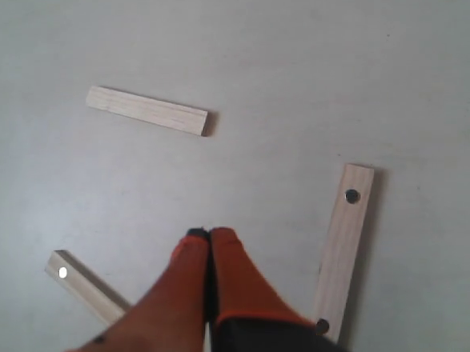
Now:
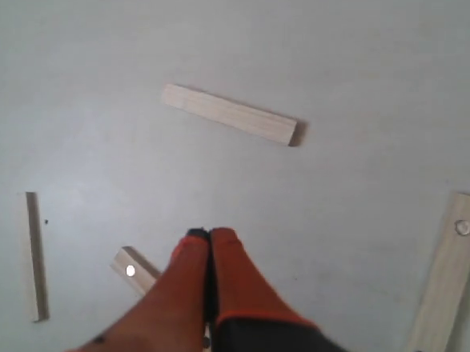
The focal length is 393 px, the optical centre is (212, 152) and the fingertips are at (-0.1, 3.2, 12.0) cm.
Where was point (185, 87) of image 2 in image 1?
[108, 88]
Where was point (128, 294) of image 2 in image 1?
[63, 296]
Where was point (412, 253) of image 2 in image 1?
[311, 225]
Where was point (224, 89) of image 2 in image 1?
[144, 87]
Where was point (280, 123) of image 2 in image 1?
[194, 115]
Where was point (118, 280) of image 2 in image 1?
[52, 283]
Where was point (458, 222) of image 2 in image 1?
[348, 191]
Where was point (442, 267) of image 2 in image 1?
[336, 235]
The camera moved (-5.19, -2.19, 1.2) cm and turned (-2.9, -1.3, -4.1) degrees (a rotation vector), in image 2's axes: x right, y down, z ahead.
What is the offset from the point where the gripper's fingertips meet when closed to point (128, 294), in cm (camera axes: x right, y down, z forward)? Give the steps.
Match in image 1: (63, 296)
Lens distortion: small
With the camera's turn undone = (63, 296) rotated by (2.9, 1.3, 4.1) degrees = (66, 262)
Shift in x = 66 - 128 = -62 px
Pixels from centre = 66 - 212 = -146 px
Depth = (focal length × move right - pixels from centre × move ahead) / shift = (393 × (-5.19) - (-146) × 1.2) / (-62) = (-2039.67 - (-175.2)) / (-62) = -1864.47 / (-62) = 30.1 cm
Right of the camera = (x - centre x) × depth / focal length = (128 - 212) × 30.1 / 393 = -6.4 cm
Down from the camera = (y - centre y) × depth / focal length = (294 - 152) × 30.1 / 393 = 10.9 cm
From the fingertips = (right, down, depth) - fingertips = (-6.4, 10.9, 30.1) - (-0.1, 3.2, 12.0) = (-6.3, 7.7, 18.1) cm
Between the fingers? no
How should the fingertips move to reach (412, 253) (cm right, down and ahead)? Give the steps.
Match in image 1: (311, 225)
Lens distortion: small
With the camera's turn undone = (311, 225) rotated by (2.9, 1.3, 4.1) degrees = (315, 212)
Shift in x = 315 - 412 = -97 px
Pixels from centre = 315 - 212 = 103 px
Depth = (focal length × move right - pixels from centre × move ahead) / shift = (393 × (-5.19) - 103 × 1.2) / (-97) = (-2039.67 - 123.6) / (-97) = -2163.27 / (-97) = 22.3 cm
Right of the camera ≈ 11.2 cm
Down from the camera ≈ 5.7 cm
From the fingertips = (right, down, depth) - fingertips = (11.2, 5.7, 22.3) - (-0.1, 3.2, 12.0) = (11.3, 2.5, 10.3) cm
Between the fingers? no
